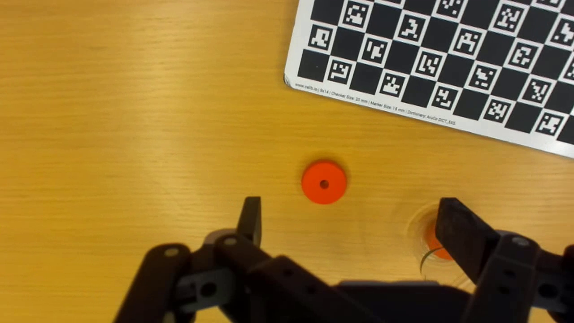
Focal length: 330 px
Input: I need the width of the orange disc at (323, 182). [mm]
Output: 36 millimetres
